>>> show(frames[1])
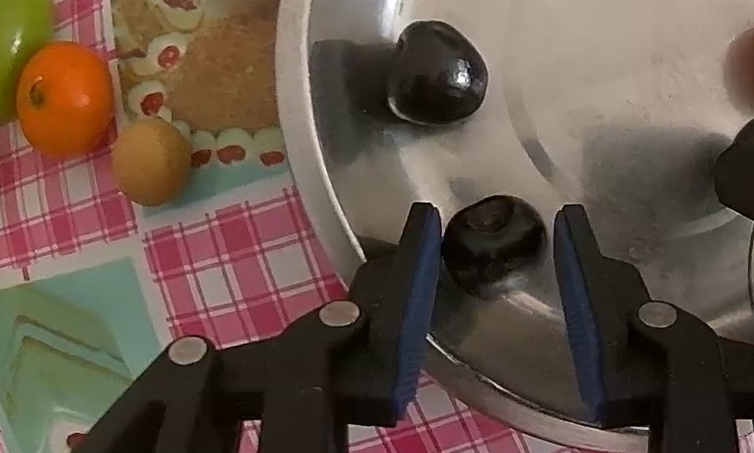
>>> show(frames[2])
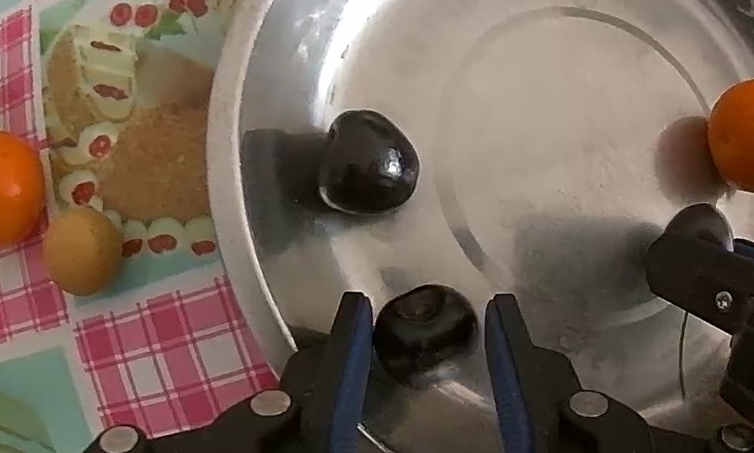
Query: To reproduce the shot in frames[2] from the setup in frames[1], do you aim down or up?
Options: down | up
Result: up
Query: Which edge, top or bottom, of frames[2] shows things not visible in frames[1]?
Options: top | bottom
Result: top
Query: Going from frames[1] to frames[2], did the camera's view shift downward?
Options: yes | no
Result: no
